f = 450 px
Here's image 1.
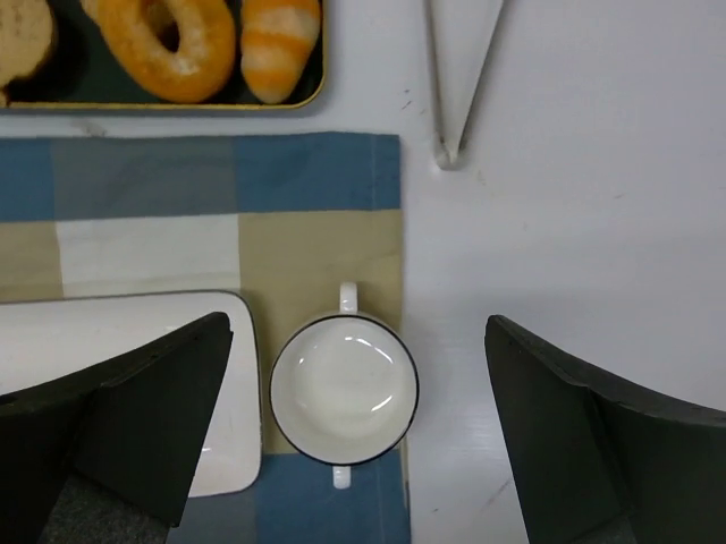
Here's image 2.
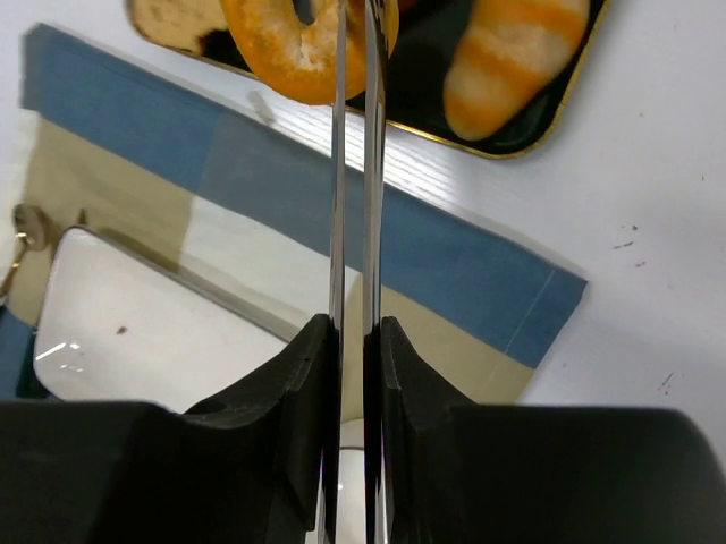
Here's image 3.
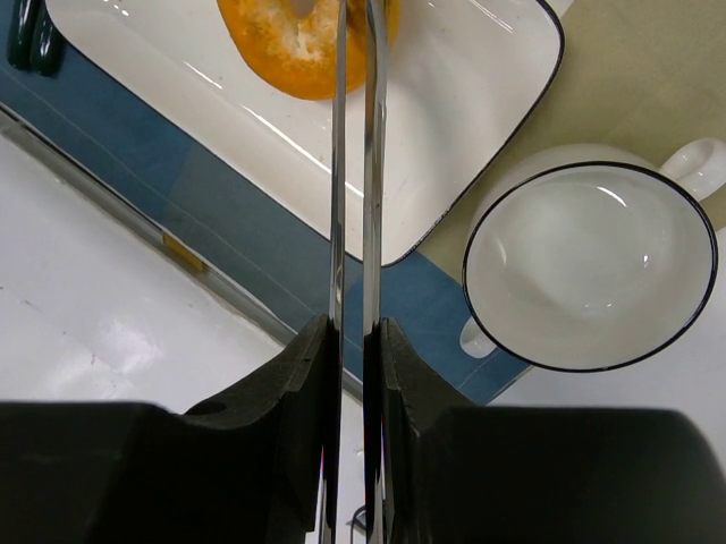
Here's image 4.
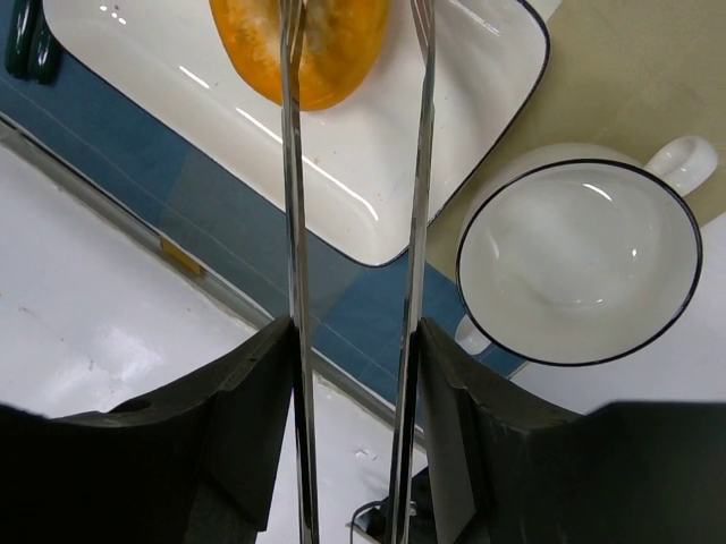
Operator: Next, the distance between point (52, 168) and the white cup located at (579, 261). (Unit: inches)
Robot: 14.3 inches.
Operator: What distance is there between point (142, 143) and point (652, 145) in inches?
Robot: 11.9 inches.
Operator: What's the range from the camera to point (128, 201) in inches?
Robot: 12.5 inches.
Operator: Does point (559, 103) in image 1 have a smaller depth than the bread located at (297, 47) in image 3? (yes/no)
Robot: No.
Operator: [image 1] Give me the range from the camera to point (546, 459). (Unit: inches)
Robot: 3.8 inches.
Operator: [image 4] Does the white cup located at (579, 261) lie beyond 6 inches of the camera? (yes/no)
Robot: Yes.
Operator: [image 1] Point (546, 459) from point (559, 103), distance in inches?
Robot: 14.1 inches.
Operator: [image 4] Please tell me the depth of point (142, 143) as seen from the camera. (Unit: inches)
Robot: 11.6 inches.
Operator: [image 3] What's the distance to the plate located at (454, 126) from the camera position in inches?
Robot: 8.7 inches.
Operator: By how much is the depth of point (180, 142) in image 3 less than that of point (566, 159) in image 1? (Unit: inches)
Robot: 3.6 inches.
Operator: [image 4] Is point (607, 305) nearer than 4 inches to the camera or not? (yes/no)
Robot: No.
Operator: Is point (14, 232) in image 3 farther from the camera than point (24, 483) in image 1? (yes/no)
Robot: Yes.
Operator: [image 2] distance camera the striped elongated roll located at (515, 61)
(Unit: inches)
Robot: 9.2 inches.
